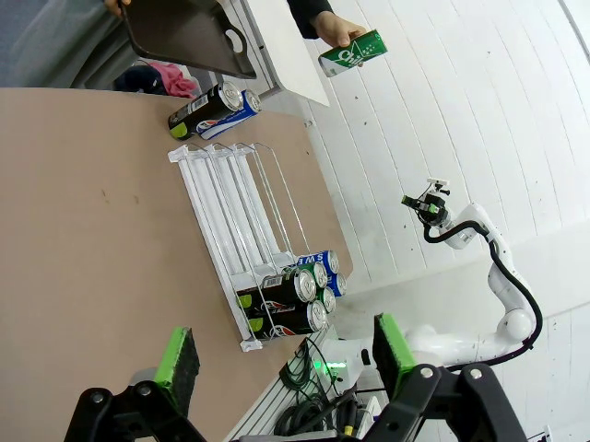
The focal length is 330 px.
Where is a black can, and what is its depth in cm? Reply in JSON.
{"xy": [293, 287], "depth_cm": 51.7}
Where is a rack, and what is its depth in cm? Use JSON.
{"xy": [219, 179], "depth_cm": 64.1}
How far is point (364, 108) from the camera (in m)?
2.06
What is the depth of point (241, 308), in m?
0.58
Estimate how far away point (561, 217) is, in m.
1.61
